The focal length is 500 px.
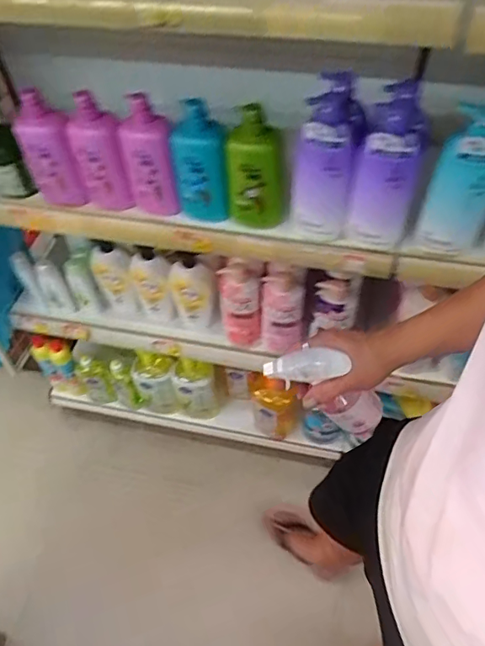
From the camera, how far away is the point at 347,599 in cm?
133.0

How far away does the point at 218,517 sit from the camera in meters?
1.455

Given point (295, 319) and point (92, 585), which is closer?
point (295, 319)

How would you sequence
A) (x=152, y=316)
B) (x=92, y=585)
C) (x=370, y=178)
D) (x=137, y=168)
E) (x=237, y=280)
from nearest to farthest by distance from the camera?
(x=370, y=178) → (x=137, y=168) → (x=237, y=280) → (x=152, y=316) → (x=92, y=585)

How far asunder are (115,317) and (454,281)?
806 mm

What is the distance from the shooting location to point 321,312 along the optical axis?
3.285ft

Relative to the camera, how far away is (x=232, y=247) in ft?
2.881

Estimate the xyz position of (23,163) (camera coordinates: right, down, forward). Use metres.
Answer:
(-0.380, -0.277, 0.866)

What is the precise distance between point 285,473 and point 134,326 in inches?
25.39

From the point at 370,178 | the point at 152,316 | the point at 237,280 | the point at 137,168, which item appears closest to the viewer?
the point at 370,178

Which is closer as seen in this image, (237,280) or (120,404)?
(237,280)

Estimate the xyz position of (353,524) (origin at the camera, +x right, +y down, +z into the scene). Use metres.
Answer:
(0.167, 0.304, 0.753)

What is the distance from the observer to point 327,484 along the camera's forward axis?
80.8 cm

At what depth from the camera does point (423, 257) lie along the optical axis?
814 millimetres

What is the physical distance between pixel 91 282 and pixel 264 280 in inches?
17.37

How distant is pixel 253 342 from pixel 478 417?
0.783 meters

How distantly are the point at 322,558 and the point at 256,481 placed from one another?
0.295 meters

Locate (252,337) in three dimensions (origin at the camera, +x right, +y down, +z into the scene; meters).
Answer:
(0.022, 0.033, 1.124)

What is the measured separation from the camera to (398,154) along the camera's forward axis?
0.667 metres

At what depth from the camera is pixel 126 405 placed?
1440 millimetres

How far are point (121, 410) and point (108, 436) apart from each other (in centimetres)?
24.3

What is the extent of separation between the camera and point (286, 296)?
3.242 feet

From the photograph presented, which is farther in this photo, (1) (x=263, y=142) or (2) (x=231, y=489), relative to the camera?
(2) (x=231, y=489)
